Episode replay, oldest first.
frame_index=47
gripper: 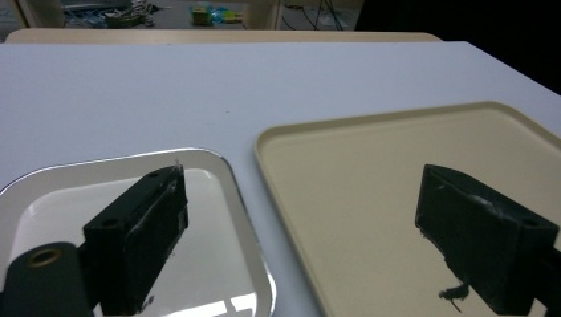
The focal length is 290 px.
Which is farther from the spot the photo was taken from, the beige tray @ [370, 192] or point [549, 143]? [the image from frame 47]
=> point [549, 143]
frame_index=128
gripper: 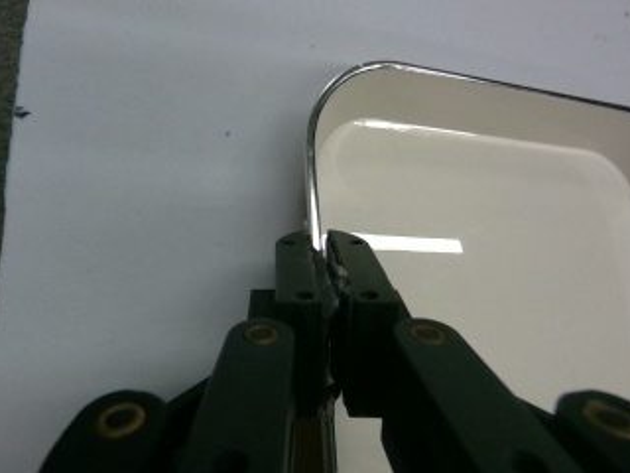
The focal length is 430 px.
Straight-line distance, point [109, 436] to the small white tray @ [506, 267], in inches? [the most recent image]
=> 5.0
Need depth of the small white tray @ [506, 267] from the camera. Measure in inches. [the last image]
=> 5.6
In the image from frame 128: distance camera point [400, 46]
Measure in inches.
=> 6.0
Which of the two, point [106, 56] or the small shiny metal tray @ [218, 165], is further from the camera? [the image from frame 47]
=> point [106, 56]
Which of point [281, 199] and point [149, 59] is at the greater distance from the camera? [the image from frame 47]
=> point [149, 59]
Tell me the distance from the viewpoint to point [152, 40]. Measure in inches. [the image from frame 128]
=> 4.7
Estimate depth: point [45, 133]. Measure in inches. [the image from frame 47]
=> 9.4
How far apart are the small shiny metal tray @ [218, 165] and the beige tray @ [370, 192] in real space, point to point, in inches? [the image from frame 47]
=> 5.4
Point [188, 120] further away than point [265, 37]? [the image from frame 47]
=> No
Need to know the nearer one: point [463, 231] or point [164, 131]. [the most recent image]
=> point [164, 131]
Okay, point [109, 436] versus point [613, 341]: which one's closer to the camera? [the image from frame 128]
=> point [109, 436]
